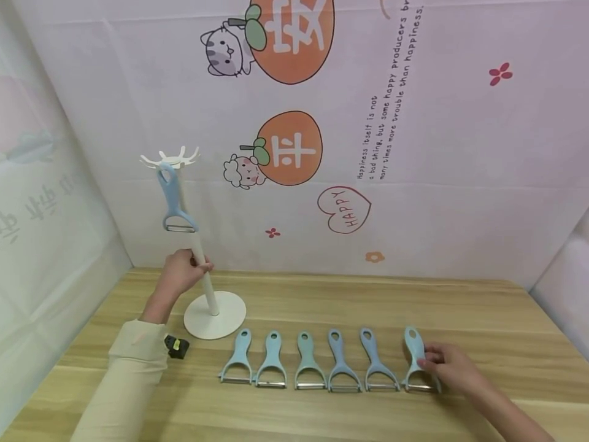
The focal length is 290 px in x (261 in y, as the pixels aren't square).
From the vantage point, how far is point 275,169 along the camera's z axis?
1.887 feet

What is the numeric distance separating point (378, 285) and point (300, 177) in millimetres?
375

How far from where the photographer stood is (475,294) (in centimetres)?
73.1

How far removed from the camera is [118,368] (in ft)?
1.19

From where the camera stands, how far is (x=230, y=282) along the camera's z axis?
0.74 meters

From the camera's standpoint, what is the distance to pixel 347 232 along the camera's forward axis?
26.67 inches

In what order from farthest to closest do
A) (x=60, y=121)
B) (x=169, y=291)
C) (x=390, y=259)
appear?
(x=390, y=259)
(x=60, y=121)
(x=169, y=291)

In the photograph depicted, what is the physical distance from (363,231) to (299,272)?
21.5 centimetres

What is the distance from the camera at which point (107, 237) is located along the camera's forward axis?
2.201 feet

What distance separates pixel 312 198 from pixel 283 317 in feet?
0.97

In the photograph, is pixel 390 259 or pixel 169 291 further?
pixel 390 259

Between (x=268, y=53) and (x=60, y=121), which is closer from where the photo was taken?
(x=268, y=53)

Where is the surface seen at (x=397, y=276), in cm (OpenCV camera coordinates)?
(26.7, 16.0, 78.5)

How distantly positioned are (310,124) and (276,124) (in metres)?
0.06

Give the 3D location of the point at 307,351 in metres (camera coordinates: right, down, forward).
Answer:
(0.024, 0.282, 0.573)

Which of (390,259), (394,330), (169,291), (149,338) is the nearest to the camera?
(149,338)

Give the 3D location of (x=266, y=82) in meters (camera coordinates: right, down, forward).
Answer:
(-0.045, -0.250, 0.469)

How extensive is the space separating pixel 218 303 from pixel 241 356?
0.17m

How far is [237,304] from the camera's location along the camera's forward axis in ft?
2.21

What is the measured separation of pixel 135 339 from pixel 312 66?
515 mm

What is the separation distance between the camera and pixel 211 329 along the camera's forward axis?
24.27 inches

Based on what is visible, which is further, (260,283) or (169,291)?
(260,283)

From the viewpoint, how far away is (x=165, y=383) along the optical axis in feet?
1.69
